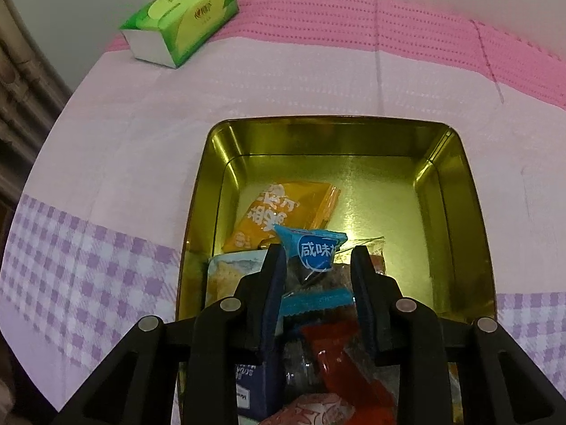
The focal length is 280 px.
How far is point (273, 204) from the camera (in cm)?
16.4
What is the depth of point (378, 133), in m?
0.192
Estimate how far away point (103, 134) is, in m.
0.235
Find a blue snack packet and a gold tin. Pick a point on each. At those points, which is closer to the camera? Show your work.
Blue snack packet: pixel (315, 259), depth ≈ 13.7 cm
Gold tin: pixel (472, 218), depth ≈ 15.7 cm
Compare the depths: 13.7 < 15.7
Closer: blue snack packet
